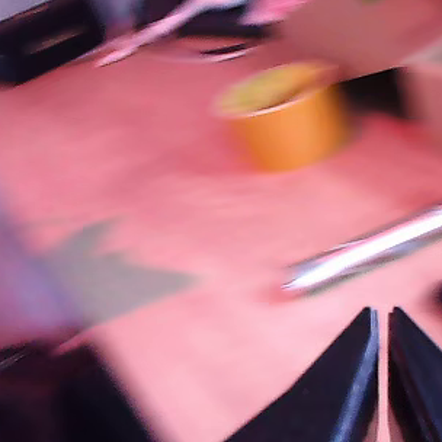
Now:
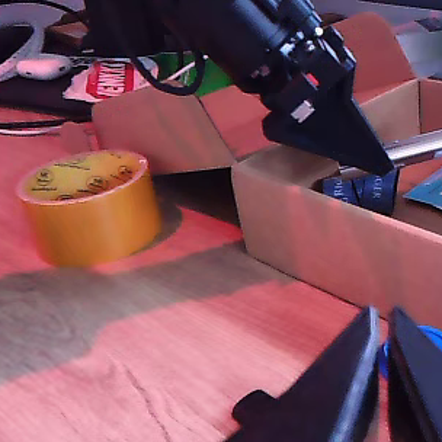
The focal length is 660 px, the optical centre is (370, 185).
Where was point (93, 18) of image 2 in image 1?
out of view
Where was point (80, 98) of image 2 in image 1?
[268, 19]
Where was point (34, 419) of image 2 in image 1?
[258, 303]
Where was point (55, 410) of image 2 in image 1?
[275, 296]
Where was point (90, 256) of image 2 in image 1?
[289, 162]
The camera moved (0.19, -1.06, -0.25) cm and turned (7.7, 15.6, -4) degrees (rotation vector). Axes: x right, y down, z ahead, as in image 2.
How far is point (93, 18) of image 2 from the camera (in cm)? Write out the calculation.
In image 1: out of view, so can't triangulate
Depth ~ 83.9 cm
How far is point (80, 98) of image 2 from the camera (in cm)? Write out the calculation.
In image 1: (268, 19)
Lens distortion: small
With the camera's turn undone = (268, 19) rotated by (-7.7, -15.6, 4) degrees = (86, 88)
Disparity in y = 88 - 98 = -10 px
Pixels from centre = 88 - 185 = -97 px
Depth = (focal length * move down - pixels from centre * move ahead) / disparity = (660 * (-1.06) - (-97) * (-0.25)) / (-10) = (-699.6 - 24.25) / (-10) = -723.85 / (-10) = 72.4 cm
